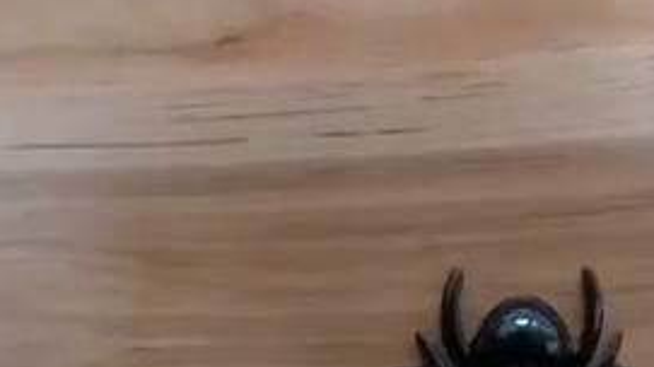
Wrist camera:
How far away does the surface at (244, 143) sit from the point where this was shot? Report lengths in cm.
8.9
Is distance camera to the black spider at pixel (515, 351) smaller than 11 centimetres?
yes
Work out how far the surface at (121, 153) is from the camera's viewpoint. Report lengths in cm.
9.3
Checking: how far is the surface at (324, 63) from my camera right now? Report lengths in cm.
8.6
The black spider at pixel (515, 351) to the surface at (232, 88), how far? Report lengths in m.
0.043
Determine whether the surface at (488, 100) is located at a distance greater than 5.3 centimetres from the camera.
yes
